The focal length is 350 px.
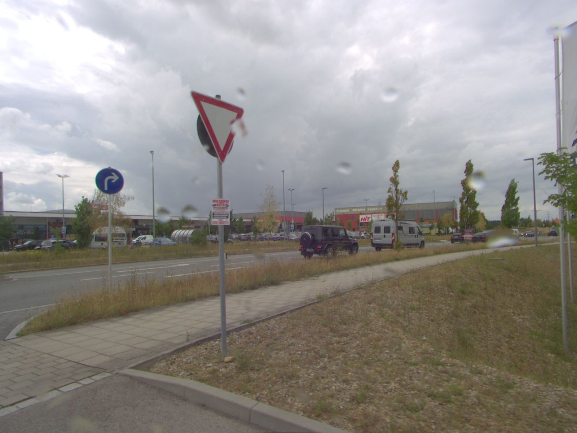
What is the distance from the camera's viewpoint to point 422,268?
1268cm

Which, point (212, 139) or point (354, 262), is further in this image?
point (354, 262)

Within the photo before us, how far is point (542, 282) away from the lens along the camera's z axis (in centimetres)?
1588

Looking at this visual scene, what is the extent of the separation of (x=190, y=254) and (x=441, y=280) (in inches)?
761

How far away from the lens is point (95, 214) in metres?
28.4

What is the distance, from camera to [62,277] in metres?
13.4

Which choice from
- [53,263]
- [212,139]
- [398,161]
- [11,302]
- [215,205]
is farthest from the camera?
[215,205]

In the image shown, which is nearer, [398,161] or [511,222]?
[398,161]

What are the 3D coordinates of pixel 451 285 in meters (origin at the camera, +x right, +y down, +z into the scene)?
(4.47, 1.83, 9.71)

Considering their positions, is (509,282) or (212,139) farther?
(509,282)

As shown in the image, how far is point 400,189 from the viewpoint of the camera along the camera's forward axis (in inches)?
856

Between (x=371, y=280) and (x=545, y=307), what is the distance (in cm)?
697

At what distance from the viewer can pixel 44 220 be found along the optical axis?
68.8m

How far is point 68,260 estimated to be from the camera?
20.1m

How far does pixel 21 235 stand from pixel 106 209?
51.3 metres

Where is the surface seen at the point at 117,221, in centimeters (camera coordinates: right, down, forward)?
(-1389, 38, 2863)

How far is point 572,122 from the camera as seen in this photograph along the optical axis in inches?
341

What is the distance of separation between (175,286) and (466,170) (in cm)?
2843

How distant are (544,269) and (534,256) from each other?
3.95 meters

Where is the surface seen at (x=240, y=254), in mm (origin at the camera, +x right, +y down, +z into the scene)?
(-3876, 2941, 28633)

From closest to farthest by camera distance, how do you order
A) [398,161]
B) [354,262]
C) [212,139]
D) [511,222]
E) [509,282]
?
[212,139] < [509,282] < [354,262] < [398,161] < [511,222]

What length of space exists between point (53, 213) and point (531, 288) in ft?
246

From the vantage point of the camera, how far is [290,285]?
9820 mm
